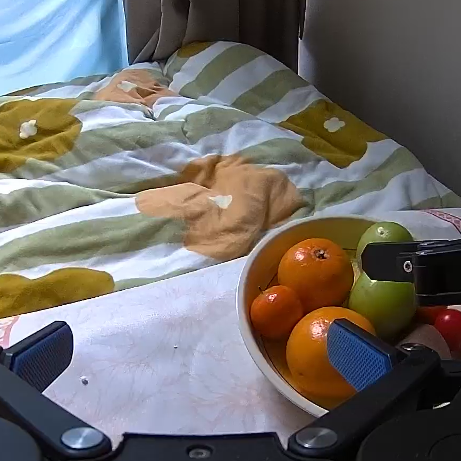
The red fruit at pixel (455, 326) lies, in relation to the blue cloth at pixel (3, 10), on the right side of it in the image.
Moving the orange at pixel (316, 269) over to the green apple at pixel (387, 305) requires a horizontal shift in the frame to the right.
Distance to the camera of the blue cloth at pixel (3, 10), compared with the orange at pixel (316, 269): farther.
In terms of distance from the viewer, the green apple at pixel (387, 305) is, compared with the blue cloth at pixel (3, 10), closer.
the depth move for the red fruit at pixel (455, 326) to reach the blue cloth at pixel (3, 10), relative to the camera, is farther
